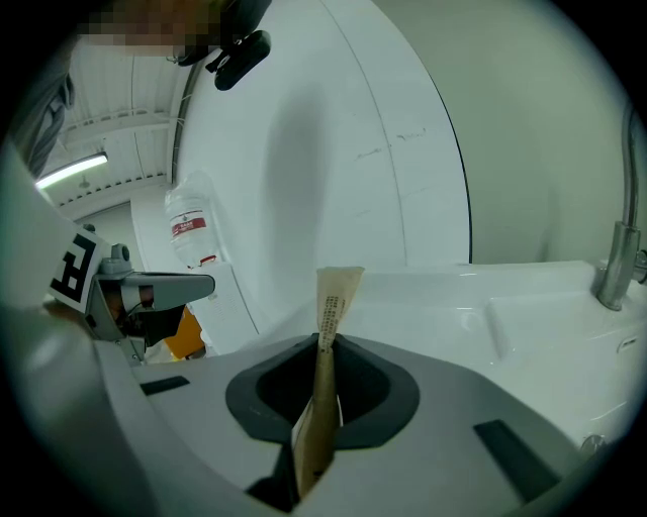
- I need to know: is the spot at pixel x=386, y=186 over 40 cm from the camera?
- no
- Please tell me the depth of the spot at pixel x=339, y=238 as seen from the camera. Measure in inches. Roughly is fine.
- About 12 in from the camera.
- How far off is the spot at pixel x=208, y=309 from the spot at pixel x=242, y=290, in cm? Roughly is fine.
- Best guess: 23 cm.
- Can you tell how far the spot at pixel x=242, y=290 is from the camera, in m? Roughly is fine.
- Around 0.84 m.
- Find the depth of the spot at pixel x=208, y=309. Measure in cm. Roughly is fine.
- 72 cm from the camera.
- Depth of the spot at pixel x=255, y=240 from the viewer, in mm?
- The spot at pixel x=255, y=240 sits about 519 mm away.
